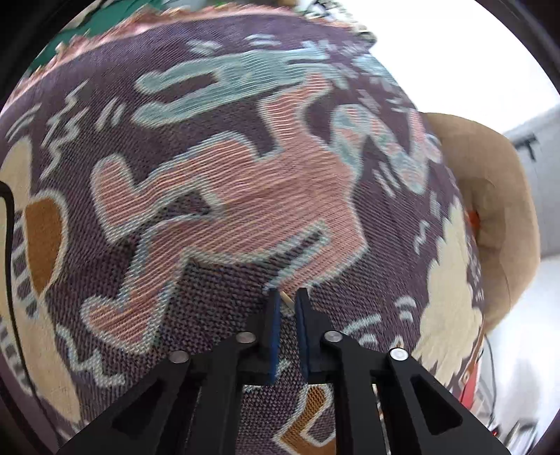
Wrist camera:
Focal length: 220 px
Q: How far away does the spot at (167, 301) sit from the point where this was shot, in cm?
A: 10.0 cm.
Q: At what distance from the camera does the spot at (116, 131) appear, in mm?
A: 97 mm.
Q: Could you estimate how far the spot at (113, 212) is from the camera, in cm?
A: 9.3 cm.
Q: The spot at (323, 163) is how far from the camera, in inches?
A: 6.0 in.
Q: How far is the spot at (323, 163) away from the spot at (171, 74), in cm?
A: 14.5 cm.
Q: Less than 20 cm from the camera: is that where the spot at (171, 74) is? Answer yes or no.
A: Yes.
